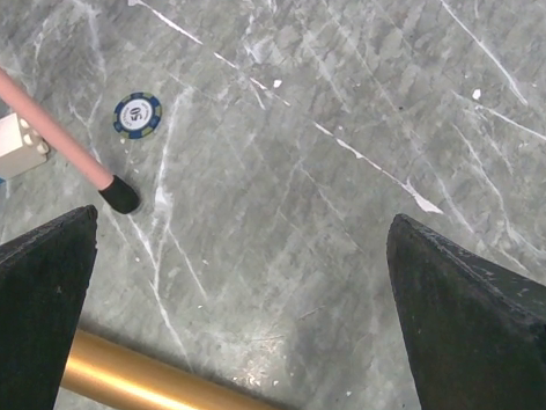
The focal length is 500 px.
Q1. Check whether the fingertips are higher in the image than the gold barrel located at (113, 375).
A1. Yes.

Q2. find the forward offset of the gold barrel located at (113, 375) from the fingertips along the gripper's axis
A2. The gold barrel located at (113, 375): 0.3 inches.

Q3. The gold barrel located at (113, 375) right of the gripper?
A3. No

